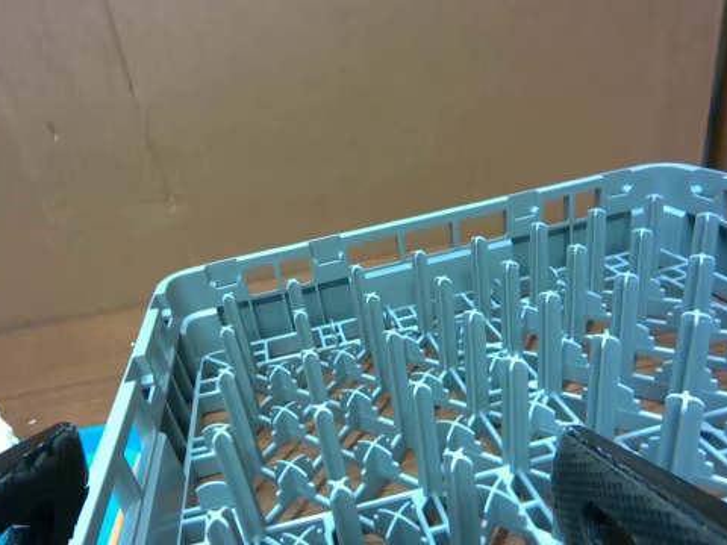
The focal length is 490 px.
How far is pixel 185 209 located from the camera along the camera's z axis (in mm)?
571

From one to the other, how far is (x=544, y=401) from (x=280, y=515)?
0.185 m

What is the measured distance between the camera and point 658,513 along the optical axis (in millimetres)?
71

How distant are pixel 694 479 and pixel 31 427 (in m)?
0.491

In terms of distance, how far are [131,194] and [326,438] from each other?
43.4 centimetres

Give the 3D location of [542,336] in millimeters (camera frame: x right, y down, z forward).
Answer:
(119, 43, 342)

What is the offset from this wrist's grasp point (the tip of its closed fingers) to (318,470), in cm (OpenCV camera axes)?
(-2.0, 9.3, 22.1)

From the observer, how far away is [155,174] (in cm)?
54.9

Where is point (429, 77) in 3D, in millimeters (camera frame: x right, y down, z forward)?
(72, -216, 552)

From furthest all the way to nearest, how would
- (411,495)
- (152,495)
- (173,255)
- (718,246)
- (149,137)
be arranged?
1. (173,255)
2. (149,137)
3. (718,246)
4. (411,495)
5. (152,495)

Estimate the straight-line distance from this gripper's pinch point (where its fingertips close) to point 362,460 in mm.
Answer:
231

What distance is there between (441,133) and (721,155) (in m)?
0.329

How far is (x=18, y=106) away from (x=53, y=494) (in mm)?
569

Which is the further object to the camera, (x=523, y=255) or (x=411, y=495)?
(x=523, y=255)

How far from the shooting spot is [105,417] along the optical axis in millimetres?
415

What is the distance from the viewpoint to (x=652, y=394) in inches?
13.80

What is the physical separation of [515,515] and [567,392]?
0.362ft

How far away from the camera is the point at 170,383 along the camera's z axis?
0.349 metres

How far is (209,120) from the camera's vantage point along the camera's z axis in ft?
1.753

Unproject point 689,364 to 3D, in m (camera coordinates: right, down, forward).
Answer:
(0.195, 0.055, 0.313)

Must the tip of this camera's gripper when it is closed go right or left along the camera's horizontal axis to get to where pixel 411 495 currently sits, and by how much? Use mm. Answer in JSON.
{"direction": "right", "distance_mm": 36}

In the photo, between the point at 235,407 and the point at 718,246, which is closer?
the point at 235,407

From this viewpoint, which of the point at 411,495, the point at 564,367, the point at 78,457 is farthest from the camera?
the point at 564,367

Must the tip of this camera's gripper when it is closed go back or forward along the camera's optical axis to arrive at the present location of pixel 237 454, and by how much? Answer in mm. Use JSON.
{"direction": "forward", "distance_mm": 150}

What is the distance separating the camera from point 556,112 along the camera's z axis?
1.932 ft

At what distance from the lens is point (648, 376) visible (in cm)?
37.1

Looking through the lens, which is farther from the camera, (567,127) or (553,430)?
(567,127)
